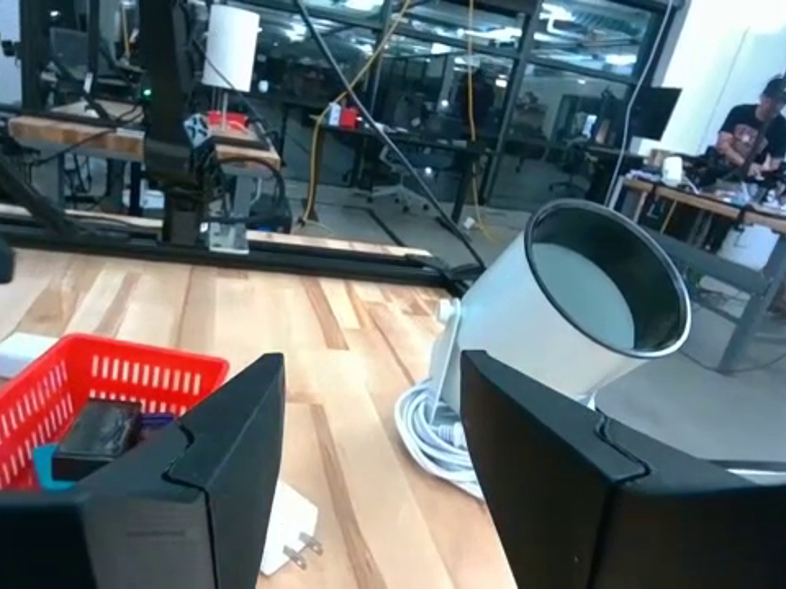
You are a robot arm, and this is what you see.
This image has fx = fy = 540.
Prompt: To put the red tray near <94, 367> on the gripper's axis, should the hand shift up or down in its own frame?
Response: You'd move down.

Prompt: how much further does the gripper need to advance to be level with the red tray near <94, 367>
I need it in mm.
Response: 225 mm more.

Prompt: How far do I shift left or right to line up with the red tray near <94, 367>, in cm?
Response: Close to 17.4 cm left.

